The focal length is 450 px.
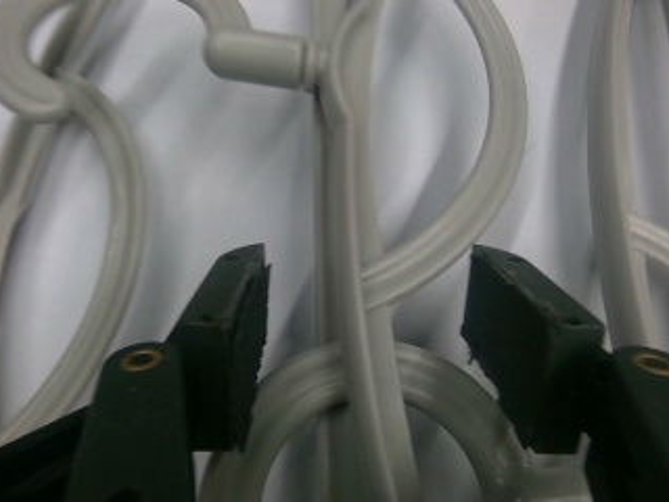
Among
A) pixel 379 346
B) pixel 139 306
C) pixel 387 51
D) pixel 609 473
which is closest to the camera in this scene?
pixel 609 473

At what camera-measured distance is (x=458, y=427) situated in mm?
79

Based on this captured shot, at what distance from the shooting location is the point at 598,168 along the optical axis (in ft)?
0.399

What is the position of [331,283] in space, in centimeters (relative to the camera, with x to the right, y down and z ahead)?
(-0.1, 0.8, 10.5)

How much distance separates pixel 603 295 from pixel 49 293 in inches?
5.73

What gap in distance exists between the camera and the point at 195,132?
0.143 m

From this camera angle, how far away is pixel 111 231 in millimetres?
121

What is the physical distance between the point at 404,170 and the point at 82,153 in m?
0.100

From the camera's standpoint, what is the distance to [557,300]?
0.237 feet

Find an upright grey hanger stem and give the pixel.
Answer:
(345,260)

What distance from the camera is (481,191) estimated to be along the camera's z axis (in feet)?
0.340

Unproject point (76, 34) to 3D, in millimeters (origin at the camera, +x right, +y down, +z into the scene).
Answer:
(-87, -73, 149)

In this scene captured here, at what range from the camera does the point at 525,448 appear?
7.2 centimetres

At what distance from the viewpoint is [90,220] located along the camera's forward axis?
0.132 meters

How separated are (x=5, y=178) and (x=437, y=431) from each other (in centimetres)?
13.9

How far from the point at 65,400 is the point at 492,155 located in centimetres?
11.8

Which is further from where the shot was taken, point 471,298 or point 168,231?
point 168,231

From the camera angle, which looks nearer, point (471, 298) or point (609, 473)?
point (609, 473)
